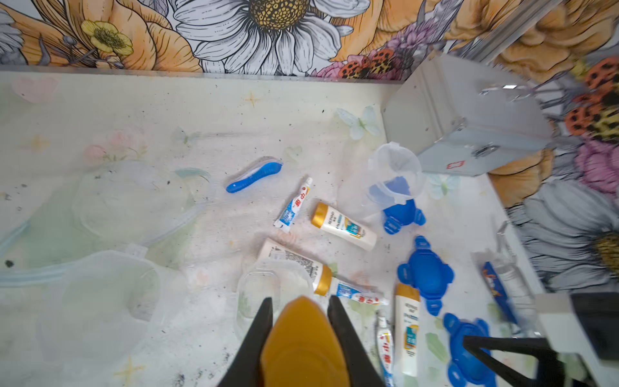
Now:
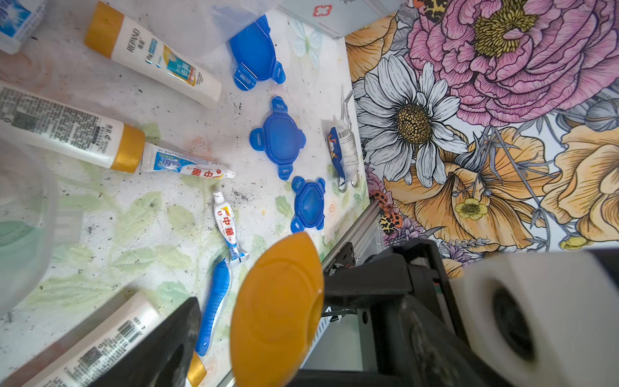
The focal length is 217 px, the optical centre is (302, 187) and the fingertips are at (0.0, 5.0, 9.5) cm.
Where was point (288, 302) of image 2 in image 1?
out of view
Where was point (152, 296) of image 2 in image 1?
out of view
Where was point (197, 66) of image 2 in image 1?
[361, 224]
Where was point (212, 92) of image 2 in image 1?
[371, 240]
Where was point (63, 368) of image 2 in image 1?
out of view
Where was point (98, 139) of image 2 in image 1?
[312, 274]
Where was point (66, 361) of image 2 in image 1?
out of view
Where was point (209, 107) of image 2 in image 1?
[367, 250]
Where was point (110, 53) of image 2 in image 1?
[320, 225]
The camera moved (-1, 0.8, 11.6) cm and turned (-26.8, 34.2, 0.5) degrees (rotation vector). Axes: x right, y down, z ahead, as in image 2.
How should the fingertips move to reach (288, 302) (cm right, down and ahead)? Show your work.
Same point in image 1: out of view, so can't triangulate
Depth by eye ≈ 6.6 cm
Right of the camera ≈ -0.4 cm
Down from the camera ≈ 3.3 cm
Offset = (right, down, depth) - fingertips = (-0.4, 3.3, 6.6) - (0.0, 5.0, 9.5) = (-0.4, -1.7, -2.9) cm
Between the fingers? no
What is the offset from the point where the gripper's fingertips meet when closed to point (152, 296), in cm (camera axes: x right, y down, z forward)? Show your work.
Same point in image 1: out of view, so can't triangulate
Depth by eye ≈ 23.3 cm
Right of the camera ≈ -16.1 cm
Down from the camera ≈ 11.0 cm
Offset = (right, down, depth) - fingertips = (-16.1, 11.0, 23.3) - (0.0, 5.0, 9.5) = (-16.1, 6.0, 13.8) cm
Between the fingers? no
